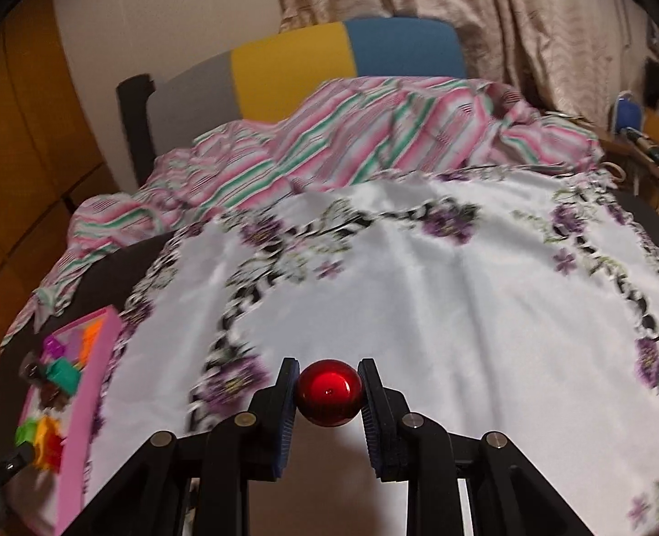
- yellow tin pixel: No yellow tin in this image.
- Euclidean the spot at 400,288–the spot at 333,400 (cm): 16.9
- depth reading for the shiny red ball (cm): 9.2
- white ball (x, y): Can't see any white ball.
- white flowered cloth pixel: 466,316
